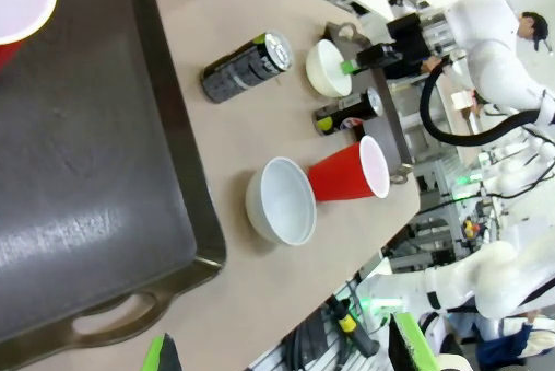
Edge to edge, the cup at [356, 173] spans 75 mm.
Edge to edge, the dark can at [263, 58] spans 45 mm.
The image puts the tray at [65, 204] at a depth of 318 mm.
The dark can at [263, 58] is at a depth of 416 mm.
The longest side of the cup at [356, 173] is approximately 123 mm.
Between the tray at [65, 204] and the cup at [356, 173], the distance is 381 mm.
